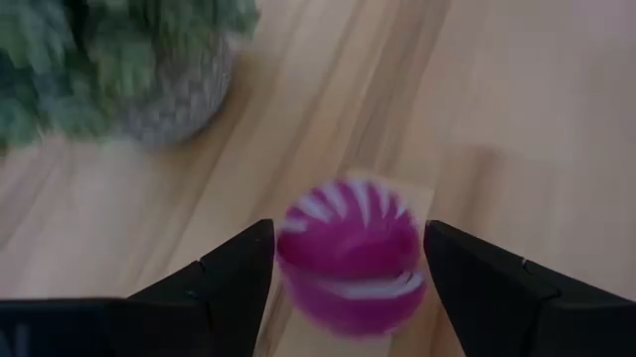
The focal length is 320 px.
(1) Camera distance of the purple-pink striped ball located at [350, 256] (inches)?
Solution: 3.9 inches
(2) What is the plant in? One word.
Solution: Pot
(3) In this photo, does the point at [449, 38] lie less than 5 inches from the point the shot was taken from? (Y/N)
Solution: N
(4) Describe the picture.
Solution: A round magenta object with pale stripes is between two black gripper fingers above a wooden surface, with a potted green plant at the upper left.
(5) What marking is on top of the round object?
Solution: It has pale stripes curving down from the top.
